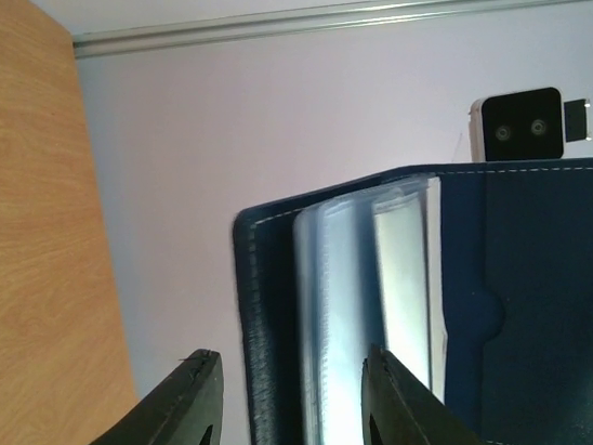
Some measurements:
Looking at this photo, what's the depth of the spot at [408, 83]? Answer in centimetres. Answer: roughly 72 cm
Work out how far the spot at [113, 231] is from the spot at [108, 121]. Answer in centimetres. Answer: roughly 18 cm
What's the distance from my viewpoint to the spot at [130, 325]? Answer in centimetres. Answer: roughly 71 cm
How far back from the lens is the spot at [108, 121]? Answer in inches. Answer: roughly 27 in
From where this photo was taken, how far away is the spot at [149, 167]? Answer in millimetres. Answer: roughly 695 mm
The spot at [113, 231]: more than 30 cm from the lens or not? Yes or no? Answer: yes
